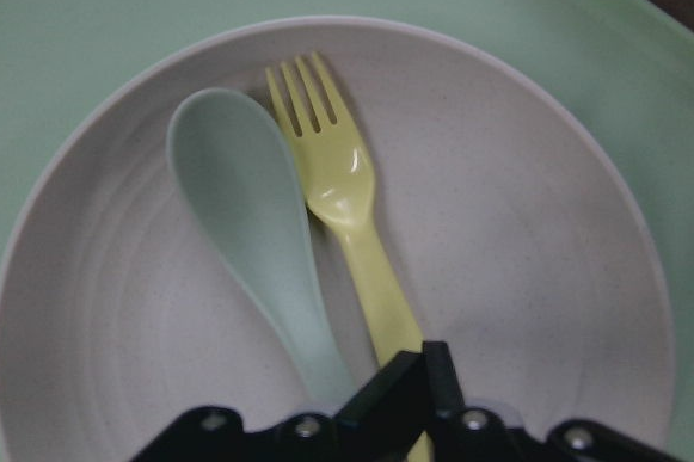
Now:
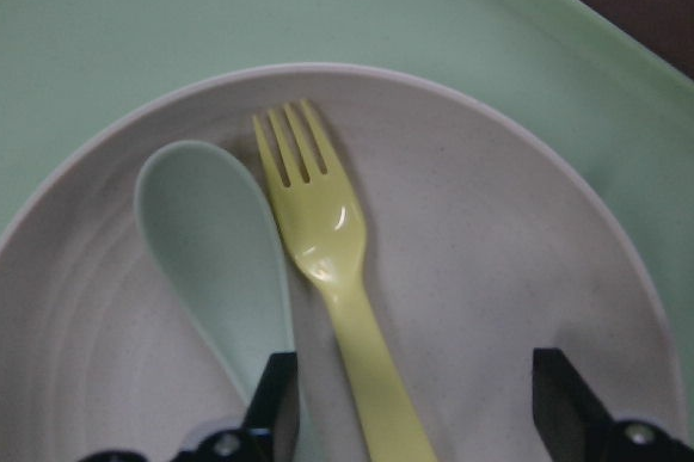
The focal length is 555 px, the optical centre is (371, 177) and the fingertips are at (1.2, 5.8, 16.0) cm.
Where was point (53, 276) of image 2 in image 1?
[83, 223]
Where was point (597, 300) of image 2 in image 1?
[593, 235]
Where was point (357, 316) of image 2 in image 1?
[369, 255]
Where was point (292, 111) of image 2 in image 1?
[302, 64]
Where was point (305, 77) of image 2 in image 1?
[313, 29]
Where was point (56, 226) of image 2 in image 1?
[84, 176]
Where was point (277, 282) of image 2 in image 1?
[299, 223]
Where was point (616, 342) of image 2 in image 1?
[610, 274]
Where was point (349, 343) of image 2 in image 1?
[362, 279]
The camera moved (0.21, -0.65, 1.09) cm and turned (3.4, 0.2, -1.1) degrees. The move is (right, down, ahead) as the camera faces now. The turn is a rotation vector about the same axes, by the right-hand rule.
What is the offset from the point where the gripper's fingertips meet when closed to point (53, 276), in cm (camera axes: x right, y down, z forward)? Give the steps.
In image 1: (83, 223)
Lens distortion: small
With the camera's turn undone = (83, 223) rotated by (-3.4, -0.2, 1.1) degrees = (78, 251)
Parallax in x = 78 - 53 = 25 px
Pixels from centre = 78 - 371 = -293 px
Depth = (focal length · move right - pixels from centre · move ahead) / parallax = (555 · 0.21 - (-293) · 1.09) / 25 = (116.55 - (-319.37)) / 25 = 435.92 / 25 = 17.4 cm
Right of the camera = (x - centre x) · depth / focal length = (53 - 371) · 17.4 / 555 = -10.0 cm
Down from the camera = (y - centre y) · depth / focal length = (276 - 177) · 17.4 / 555 = 3.1 cm
Offset = (right, down, depth) - fingertips = (-10.0, 3.1, 17.4) - (1.2, 5.8, 16.0) = (-11.2, -2.7, 1.4) cm
Is that point where the fingertips would close? no
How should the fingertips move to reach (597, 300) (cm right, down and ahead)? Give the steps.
In image 1: (593, 235)
Lens distortion: small
With the camera's turn undone = (593, 235) rotated by (-3.4, -0.2, 1.1) degrees = (591, 273)
Parallax in y = 273 - 300 = -27 px
Pixels from centre = 273 - 177 = 96 px
Depth = (focal length · move down - pixels from centre · move ahead) / parallax = (555 · (-0.65) - 96 · 1.09) / (-27) = (-360.75 - 104.64) / (-27) = -465.39 / (-27) = 17.2 cm
Right of the camera = (x - centre x) · depth / focal length = (597 - 371) · 17.2 / 555 = 7.0 cm
Down from the camera = (y - centre y) · depth / focal length = (300 - 177) · 17.2 / 555 = 3.8 cm
Offset = (right, down, depth) - fingertips = (7.0, 3.8, 17.2) - (1.2, 5.8, 16.0) = (5.8, -2.0, 1.2) cm
Is that point where the fingertips would close? no
